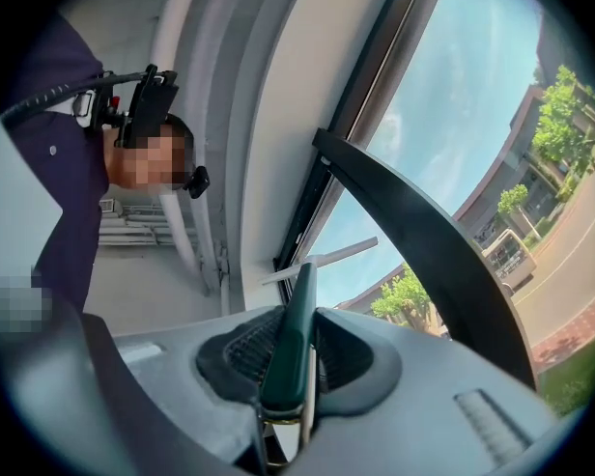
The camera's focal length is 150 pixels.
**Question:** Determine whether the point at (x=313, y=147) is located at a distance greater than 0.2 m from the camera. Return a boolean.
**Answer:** true

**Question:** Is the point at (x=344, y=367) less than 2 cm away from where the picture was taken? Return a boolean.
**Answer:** false

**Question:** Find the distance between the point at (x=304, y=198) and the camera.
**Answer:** 62.1 cm

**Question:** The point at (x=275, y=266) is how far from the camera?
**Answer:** 93.7 cm

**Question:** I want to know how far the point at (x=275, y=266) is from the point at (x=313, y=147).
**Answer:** 71.8 cm

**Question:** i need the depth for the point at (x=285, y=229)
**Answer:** 76.7 cm

